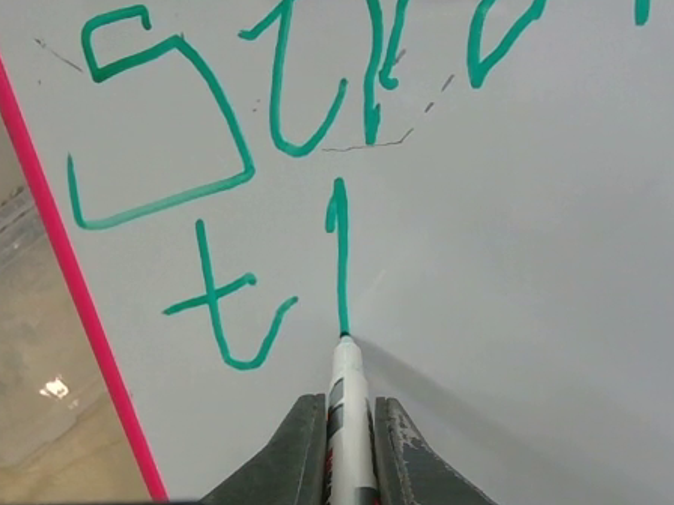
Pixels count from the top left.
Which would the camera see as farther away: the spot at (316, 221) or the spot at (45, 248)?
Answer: That's the spot at (45, 248).
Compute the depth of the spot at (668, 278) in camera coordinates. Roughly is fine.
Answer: Roughly 7 in.
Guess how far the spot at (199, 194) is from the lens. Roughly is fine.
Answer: 7 in or so.
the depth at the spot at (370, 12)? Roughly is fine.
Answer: 6 in from the camera.
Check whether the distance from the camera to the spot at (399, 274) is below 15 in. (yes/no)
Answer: Yes.
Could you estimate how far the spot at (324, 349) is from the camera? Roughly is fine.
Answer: Estimated at 7 in.
